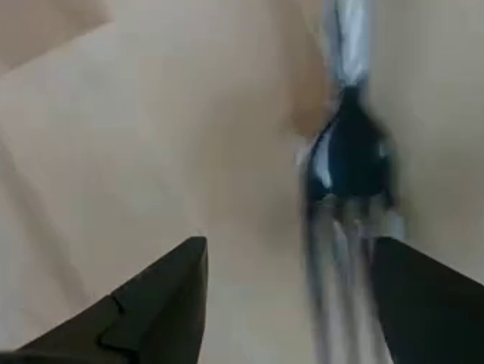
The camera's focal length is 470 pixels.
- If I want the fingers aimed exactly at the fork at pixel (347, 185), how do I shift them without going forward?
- 1.1 centimetres right and 1.7 centimetres up
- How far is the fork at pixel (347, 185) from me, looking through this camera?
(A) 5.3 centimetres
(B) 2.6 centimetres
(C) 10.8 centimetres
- C
